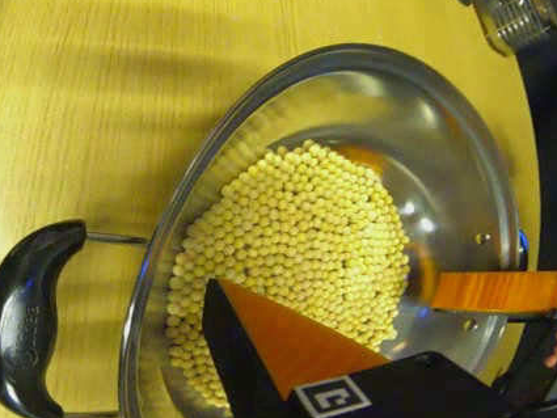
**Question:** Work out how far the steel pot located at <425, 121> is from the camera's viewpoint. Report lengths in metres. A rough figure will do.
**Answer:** 0.24 metres.

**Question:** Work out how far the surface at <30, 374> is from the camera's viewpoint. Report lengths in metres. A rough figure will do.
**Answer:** 0.10 metres.

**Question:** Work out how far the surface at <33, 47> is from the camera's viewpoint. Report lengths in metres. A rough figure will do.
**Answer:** 0.16 metres.

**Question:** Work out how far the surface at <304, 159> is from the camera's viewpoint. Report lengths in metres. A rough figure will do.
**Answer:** 0.24 metres.

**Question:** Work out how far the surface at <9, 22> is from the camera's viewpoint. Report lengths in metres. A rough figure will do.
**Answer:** 0.15 metres.

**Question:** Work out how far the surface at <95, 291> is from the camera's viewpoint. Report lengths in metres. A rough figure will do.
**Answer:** 0.18 metres.

